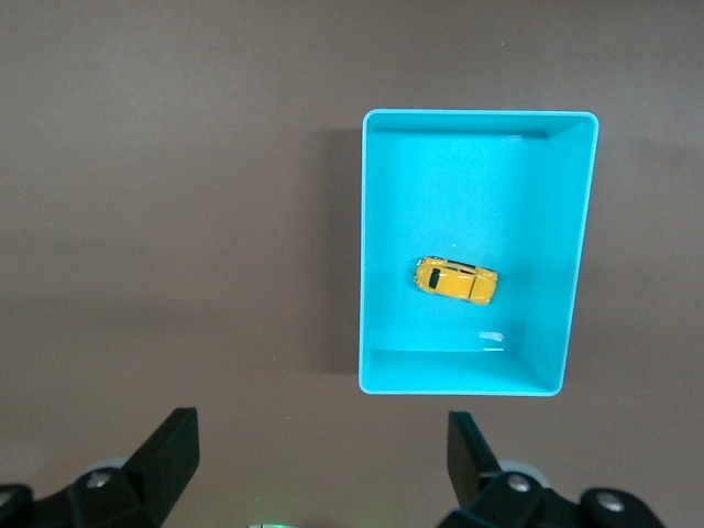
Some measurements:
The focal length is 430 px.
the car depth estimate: 0.532 m
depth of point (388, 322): 0.580 m
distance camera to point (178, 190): 0.544 m
